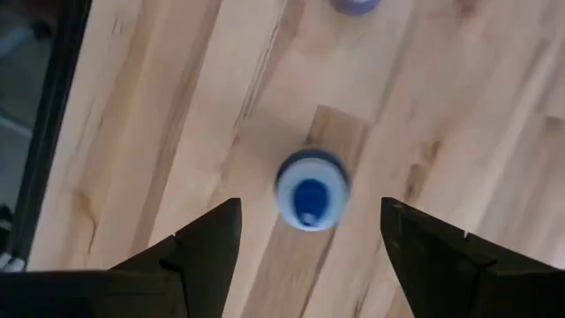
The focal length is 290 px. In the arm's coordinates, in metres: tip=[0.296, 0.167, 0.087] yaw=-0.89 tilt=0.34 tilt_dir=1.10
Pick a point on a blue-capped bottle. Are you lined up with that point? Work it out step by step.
Blue-capped bottle: pixel (311, 187)
Going straight down, the gripper lands at: (314, 207)
Error right in the image: about -0.002 m
Error up in the image: about 0.008 m
Image right, in the arm's axes = (cos(yaw), sin(yaw)) = (cos(-0.89), sin(-0.89)) = (0.629, -0.777)
Image up, in the arm's axes = (-sin(yaw), cos(yaw)) = (0.777, 0.629)
Move = error right * image right + error up * image up = -0.002 * (0.629, -0.777) + 0.008 * (0.777, 0.629) = (0.005, 0.007) m
New position = tip + move = (0.296, 0.167) + (0.005, 0.007) = (0.301, 0.174) m
Distance to move = sqrt(0.005^2 + 0.007^2) = 0.009 m
Lined up (within 0.02 m)? 0.009 < 0.02, so yes
